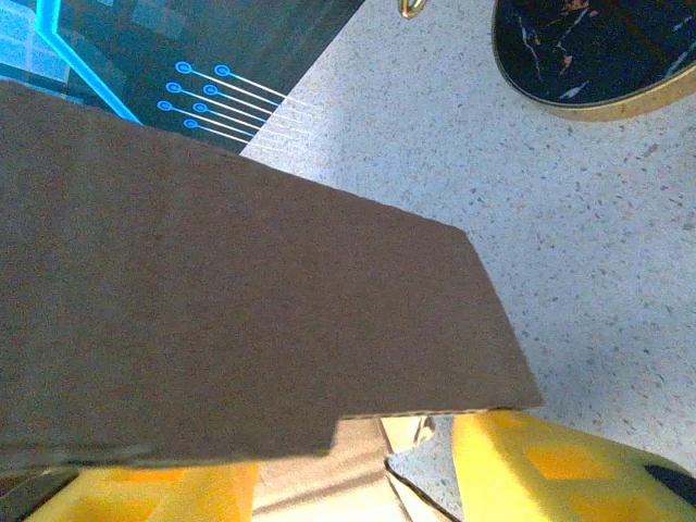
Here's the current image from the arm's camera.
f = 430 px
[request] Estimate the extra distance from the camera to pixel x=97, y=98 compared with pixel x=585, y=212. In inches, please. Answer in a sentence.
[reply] That's about 10.8 inches.
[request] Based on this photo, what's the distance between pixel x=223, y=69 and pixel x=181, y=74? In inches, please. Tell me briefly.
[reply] Just about 2.0 inches.
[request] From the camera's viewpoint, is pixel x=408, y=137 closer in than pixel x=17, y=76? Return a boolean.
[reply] True
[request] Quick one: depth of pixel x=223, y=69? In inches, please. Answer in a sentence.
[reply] Its depth is about 19.5 inches.
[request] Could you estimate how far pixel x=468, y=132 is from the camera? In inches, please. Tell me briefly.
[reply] Roughly 12.2 inches from the viewpoint.
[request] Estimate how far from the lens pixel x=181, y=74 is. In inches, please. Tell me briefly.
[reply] Maybe 19.5 inches.
